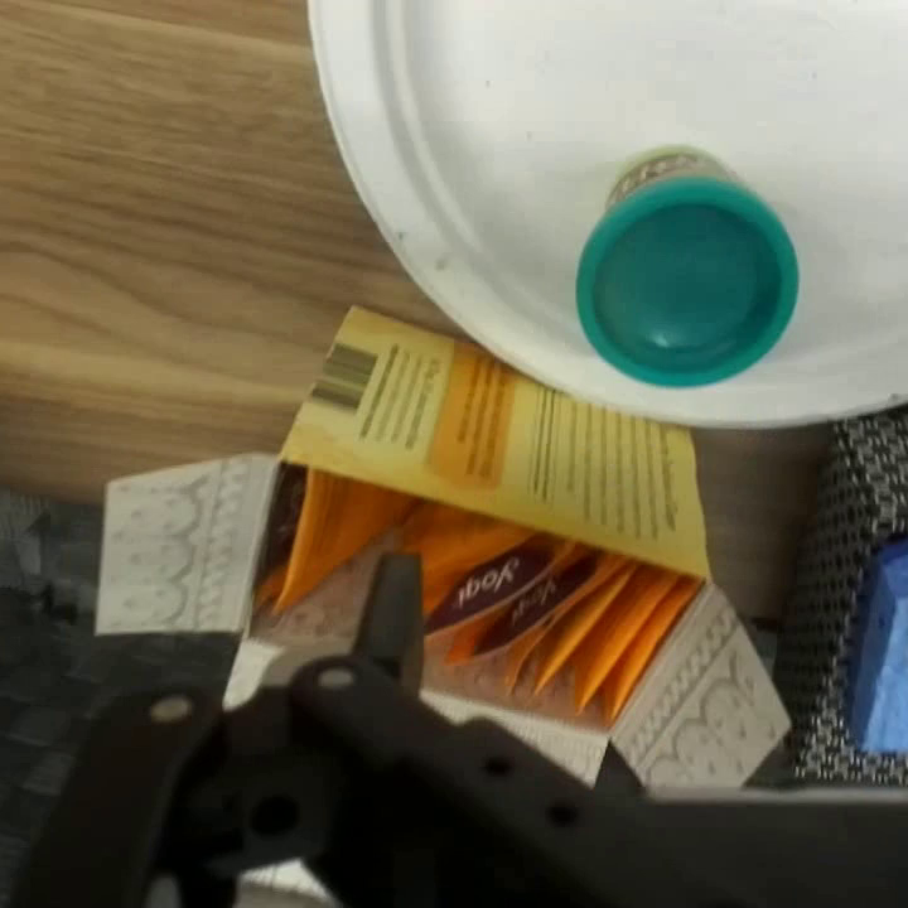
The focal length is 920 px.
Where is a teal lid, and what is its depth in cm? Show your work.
Location: (687, 266)
Endpoints: (578, 281), (797, 281)
Size in pixels = 797 − 578 = 219 px
Real size ≈ 4.9 cm
Distance from the camera = focal length × real size ÷ size in pixels = 920 × 4.9 ÷ 219 = 20.6 cm
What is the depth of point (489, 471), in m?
0.238
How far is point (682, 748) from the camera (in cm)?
23.9
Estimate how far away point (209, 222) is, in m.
0.273
